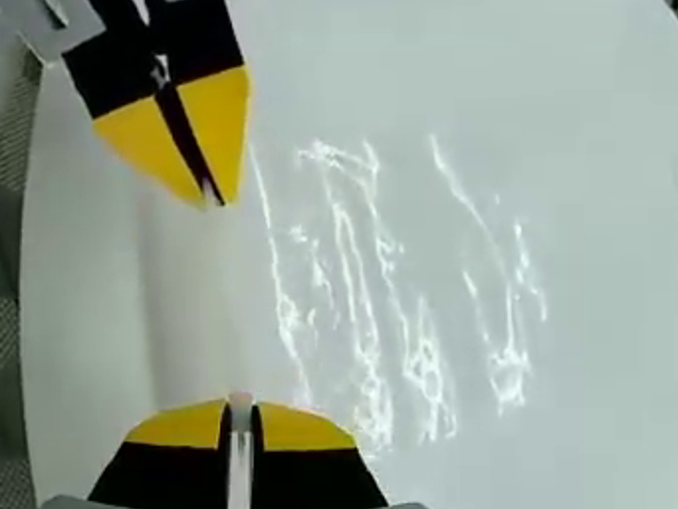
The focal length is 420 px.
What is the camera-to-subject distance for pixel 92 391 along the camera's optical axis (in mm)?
155

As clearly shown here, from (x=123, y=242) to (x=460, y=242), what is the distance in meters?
0.179

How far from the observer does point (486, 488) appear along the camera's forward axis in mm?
191

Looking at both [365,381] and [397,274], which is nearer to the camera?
[365,381]

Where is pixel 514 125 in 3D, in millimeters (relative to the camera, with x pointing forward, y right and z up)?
(279, 134, 88)

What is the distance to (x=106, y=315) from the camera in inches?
6.59

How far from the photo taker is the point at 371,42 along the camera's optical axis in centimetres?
26.9

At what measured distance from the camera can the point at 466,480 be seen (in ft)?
0.622

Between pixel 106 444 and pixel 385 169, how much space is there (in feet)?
0.661

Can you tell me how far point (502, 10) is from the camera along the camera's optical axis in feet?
1.116

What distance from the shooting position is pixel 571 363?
0.751 ft

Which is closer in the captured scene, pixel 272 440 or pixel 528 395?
pixel 272 440

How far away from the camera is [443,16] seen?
30.7cm

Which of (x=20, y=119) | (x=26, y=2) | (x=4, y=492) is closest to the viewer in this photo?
(x=26, y=2)

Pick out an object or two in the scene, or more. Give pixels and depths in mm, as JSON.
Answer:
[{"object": "table", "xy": [512, 48], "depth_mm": 318}]

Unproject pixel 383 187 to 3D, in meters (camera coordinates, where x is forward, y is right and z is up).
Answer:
(0.229, 0.025, 0.036)

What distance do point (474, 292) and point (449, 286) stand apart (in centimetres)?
1.7

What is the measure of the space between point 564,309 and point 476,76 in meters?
0.178
